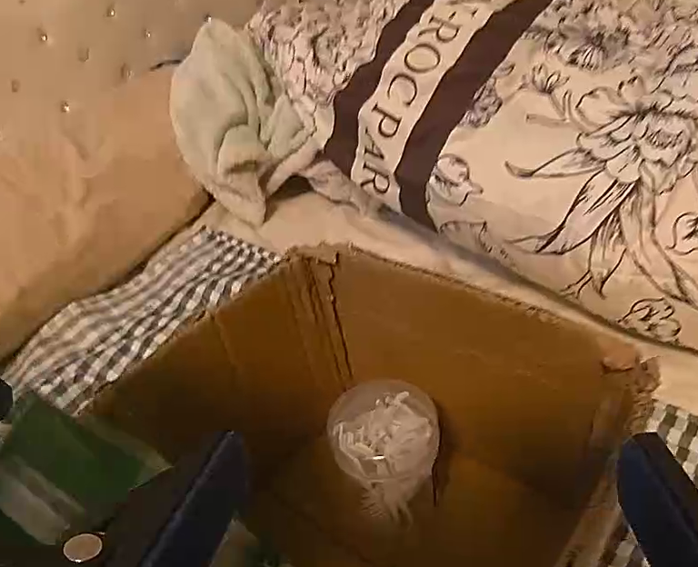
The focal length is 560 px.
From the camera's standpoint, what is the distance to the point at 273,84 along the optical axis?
0.719 metres

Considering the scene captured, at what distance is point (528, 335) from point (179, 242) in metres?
0.507

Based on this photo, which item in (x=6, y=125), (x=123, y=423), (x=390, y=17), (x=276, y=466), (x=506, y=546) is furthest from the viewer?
(x=6, y=125)

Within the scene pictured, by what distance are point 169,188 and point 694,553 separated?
68.5cm

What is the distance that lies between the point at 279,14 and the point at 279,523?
582 mm

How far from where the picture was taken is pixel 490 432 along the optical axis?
33.3cm

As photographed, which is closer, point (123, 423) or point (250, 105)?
point (123, 423)

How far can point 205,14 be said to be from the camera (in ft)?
4.445

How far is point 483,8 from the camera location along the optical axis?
1.529ft

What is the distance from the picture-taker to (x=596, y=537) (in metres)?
0.175

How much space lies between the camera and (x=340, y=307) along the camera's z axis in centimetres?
36.9

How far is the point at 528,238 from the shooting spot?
43.7 centimetres

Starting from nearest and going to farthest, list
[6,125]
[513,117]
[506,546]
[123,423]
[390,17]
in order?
[123,423] → [506,546] → [513,117] → [390,17] → [6,125]

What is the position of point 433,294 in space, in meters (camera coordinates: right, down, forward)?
(0.046, 0.006, 0.306)

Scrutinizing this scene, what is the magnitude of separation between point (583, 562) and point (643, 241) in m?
0.293

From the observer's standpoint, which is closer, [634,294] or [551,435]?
[551,435]

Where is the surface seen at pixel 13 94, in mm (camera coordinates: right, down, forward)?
(-785, -421, 1069)

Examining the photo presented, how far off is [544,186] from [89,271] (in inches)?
18.59

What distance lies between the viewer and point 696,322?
37.4cm

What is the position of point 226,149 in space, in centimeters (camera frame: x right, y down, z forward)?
(-15.1, -16.1, 65.9)

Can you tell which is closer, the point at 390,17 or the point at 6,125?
the point at 390,17

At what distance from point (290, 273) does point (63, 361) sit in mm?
308

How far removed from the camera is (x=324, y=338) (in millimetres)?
378
